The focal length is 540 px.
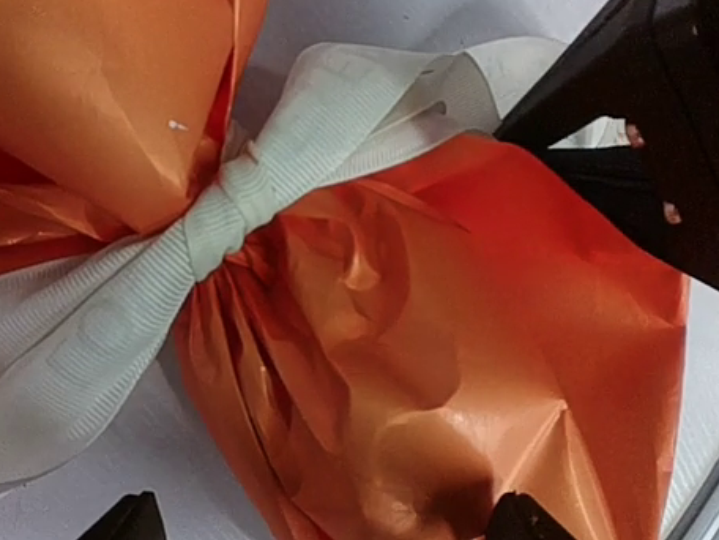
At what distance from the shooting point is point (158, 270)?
0.086 m

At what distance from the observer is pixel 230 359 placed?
0.098 meters

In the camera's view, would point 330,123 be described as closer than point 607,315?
Yes

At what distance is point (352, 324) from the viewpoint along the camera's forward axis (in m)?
0.095

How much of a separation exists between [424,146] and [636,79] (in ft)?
0.153

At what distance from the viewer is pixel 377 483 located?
3.49 inches

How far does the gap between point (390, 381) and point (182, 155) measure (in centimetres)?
5.1

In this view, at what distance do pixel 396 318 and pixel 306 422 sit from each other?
2.5 centimetres

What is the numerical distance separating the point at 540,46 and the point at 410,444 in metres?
0.128

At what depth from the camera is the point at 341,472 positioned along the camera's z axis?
0.091m

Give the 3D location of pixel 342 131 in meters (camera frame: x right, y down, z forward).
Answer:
(-0.003, -0.025, 0.095)

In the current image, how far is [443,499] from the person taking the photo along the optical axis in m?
0.091

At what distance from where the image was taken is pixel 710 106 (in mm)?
66

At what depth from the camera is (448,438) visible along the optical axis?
3.50 inches

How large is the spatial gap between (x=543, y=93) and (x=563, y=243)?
3.3cm

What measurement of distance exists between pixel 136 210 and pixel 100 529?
55mm

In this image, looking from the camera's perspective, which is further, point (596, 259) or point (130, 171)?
point (596, 259)

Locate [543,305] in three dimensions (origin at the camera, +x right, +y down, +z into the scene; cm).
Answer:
(4.0, 0.8, 11.3)

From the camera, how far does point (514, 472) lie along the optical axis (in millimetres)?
94

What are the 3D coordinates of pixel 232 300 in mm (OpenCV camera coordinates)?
(-23, 6, 97)
